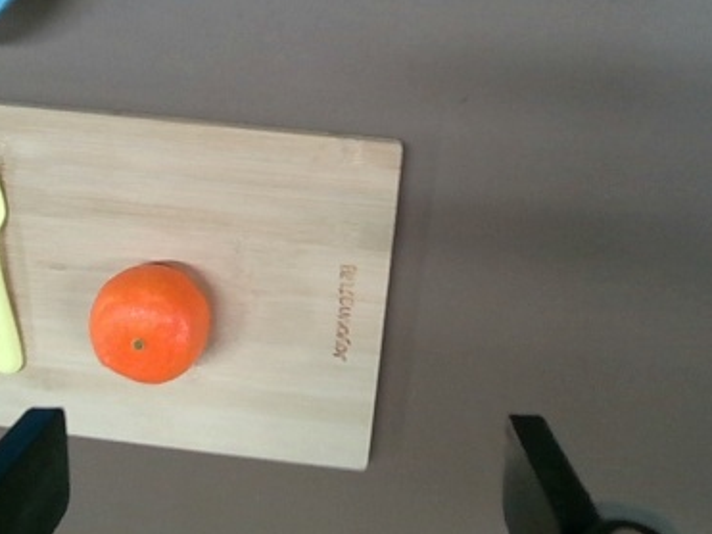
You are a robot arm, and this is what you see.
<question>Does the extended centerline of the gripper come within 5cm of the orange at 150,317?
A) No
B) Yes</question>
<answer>A) No</answer>
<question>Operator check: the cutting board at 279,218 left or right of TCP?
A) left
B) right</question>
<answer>A) left</answer>
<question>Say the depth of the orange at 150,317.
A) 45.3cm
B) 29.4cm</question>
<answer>A) 45.3cm</answer>
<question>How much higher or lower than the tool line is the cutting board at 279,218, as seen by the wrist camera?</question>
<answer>Up 0.5cm.</answer>
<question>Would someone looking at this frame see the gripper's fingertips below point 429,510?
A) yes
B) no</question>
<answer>B) no</answer>
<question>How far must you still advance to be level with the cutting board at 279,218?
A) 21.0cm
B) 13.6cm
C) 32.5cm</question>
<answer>C) 32.5cm</answer>
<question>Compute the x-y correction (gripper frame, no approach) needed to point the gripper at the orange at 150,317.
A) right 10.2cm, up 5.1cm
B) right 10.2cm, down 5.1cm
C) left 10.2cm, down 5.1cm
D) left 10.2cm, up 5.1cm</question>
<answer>C) left 10.2cm, down 5.1cm</answer>
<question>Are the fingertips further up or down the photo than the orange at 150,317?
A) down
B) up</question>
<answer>A) down</answer>
